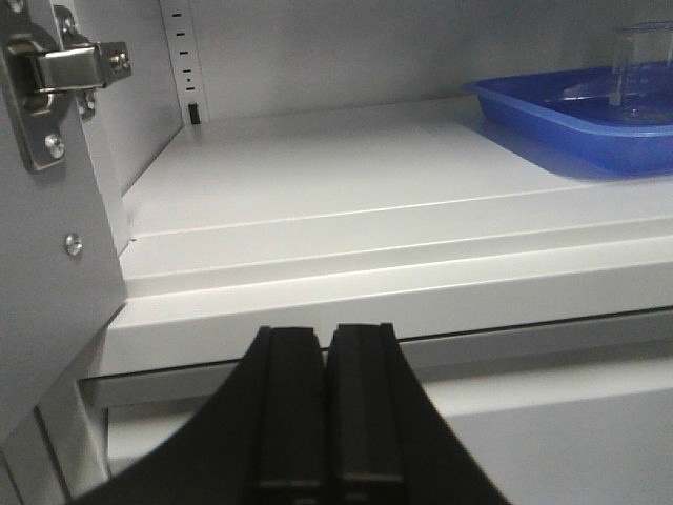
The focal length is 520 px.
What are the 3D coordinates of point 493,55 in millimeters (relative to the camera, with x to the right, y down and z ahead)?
(202, -208, 626)

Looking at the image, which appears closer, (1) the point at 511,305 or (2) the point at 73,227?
(2) the point at 73,227

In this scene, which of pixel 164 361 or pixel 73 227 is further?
pixel 164 361

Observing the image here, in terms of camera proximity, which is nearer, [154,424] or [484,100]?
[154,424]

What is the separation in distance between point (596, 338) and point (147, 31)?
455 mm

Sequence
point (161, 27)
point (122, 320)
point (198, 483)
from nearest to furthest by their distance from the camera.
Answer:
point (198, 483) < point (122, 320) < point (161, 27)

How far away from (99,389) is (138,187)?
193 mm

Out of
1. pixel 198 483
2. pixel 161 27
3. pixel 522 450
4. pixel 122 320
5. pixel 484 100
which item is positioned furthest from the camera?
pixel 161 27

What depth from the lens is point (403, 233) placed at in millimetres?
268

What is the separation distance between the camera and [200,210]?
33.0cm

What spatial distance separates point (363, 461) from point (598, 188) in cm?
28.0

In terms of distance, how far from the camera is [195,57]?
1.942ft

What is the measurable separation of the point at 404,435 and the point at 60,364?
15.7cm

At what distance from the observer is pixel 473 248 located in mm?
252

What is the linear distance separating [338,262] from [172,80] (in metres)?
0.42

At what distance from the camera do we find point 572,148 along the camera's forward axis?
1.098 ft

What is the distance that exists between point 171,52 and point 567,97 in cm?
42.4

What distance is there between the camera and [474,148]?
15.82 inches

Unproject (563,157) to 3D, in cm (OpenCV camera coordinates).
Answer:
(16.0, -4.8, 35.1)

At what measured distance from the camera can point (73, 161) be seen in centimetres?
20.5

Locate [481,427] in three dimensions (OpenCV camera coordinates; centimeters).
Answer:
(7.5, 9.5, 25.0)

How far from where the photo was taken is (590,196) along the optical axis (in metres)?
0.29

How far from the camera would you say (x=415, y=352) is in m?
0.24
